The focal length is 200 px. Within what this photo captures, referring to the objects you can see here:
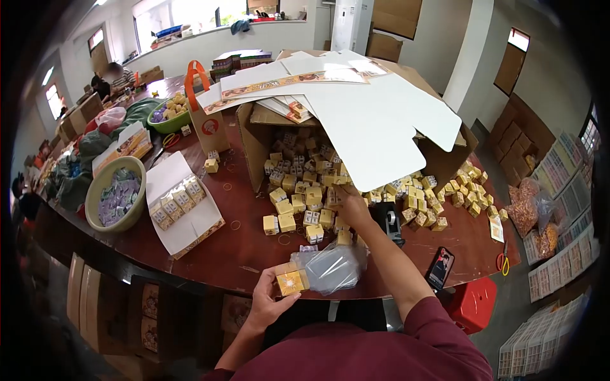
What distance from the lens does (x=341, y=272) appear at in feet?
1.517

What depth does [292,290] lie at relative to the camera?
0.353m

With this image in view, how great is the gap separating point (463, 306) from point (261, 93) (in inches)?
42.82

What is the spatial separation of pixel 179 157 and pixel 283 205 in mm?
492

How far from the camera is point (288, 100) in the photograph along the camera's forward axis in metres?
0.427

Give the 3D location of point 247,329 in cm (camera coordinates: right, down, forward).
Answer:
(-12.4, 27.6, 30.8)

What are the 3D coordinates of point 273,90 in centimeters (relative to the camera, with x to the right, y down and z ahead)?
(-8.7, -25.4, 42.8)

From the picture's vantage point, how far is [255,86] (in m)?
0.430

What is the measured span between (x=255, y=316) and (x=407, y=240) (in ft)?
1.660

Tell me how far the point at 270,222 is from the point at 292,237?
78 millimetres

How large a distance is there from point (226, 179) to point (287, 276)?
1.491ft

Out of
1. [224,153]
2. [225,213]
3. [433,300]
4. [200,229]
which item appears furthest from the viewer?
[224,153]

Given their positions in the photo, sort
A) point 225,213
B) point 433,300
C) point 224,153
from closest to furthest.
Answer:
point 433,300 → point 225,213 → point 224,153

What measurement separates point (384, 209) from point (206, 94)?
63.7 centimetres

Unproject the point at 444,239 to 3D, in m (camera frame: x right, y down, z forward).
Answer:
(0.483, 0.165, 0.560)

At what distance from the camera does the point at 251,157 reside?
1.780 ft

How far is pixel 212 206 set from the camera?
57.4 centimetres

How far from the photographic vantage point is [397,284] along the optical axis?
0.353m

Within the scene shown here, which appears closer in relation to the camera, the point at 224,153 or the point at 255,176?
the point at 255,176

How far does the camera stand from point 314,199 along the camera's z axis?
1.839 feet

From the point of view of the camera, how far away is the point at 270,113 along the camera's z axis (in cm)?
42.4
